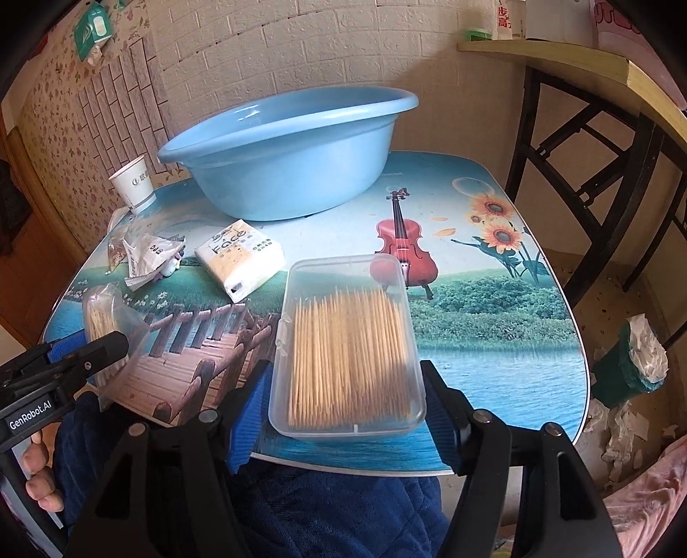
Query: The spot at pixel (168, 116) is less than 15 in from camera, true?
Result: No
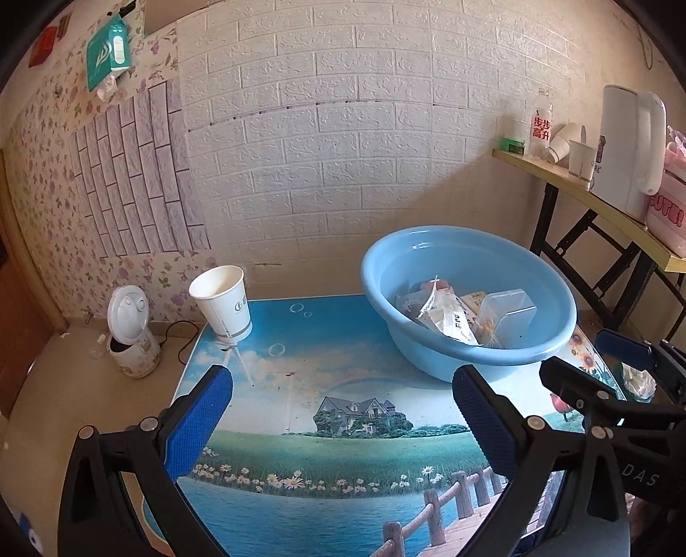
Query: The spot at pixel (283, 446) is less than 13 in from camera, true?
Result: Yes
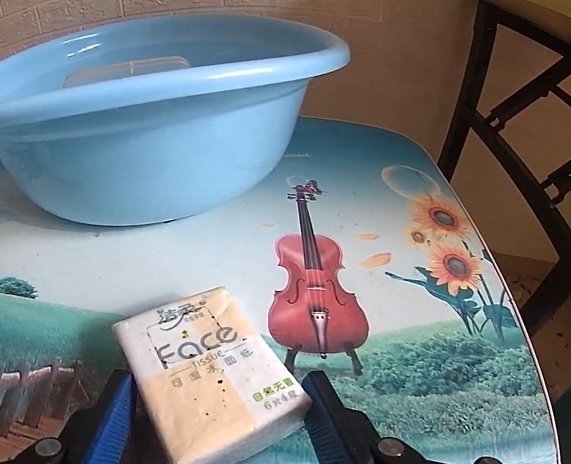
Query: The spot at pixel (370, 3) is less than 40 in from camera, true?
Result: Yes
